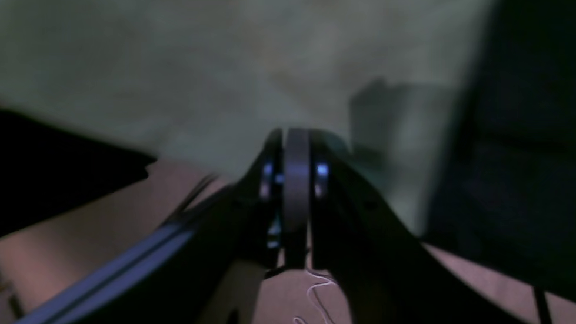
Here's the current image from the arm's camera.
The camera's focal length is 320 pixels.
> Estimate the distance from the camera to the surface at (512, 45).
Around 10.1 centimeters
> Under 19 centimeters from the camera, the surface at (301, 219)? Reply YES or NO.
YES
> How far does the surface at (495, 114) lie from the point of view of this shot?
Around 11.0 centimeters
> From the camera, how far is the surface at (317, 192)?
Around 8.9 centimeters
> camera to the surface at (571, 72) distance pls
Around 9.6 centimeters
> At what distance from the camera does the surface at (536, 77) appear?
Around 10.1 centimeters
> depth from camera for the surface at (292, 204)
Around 8.7 centimeters
